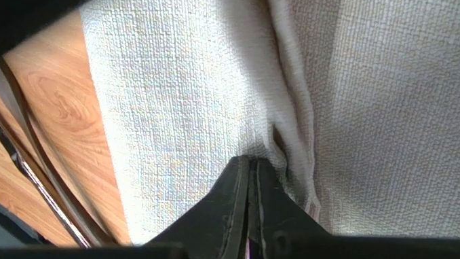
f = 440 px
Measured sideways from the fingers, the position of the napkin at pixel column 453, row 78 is 5 centimetres to the right.
